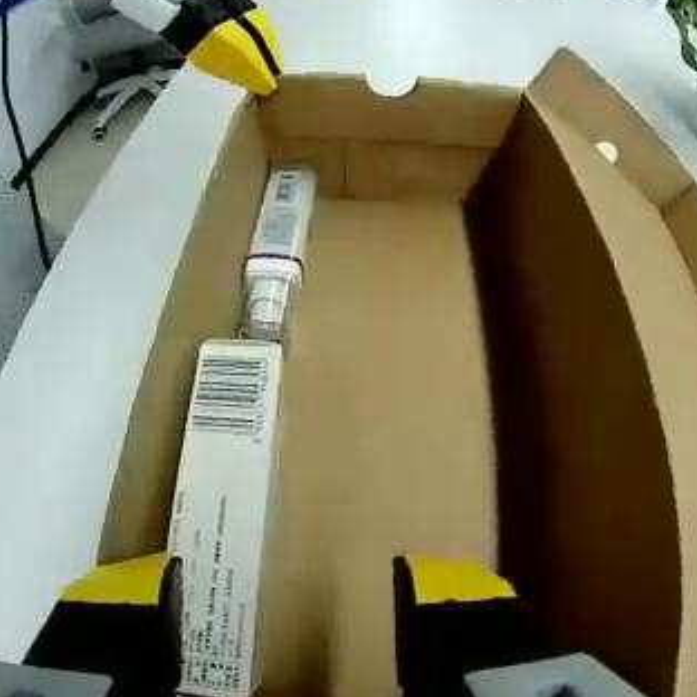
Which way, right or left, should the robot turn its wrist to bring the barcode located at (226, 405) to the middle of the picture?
left

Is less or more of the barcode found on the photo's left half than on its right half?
more

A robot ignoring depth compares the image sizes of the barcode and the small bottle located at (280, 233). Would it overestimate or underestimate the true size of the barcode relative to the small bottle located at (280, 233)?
overestimate

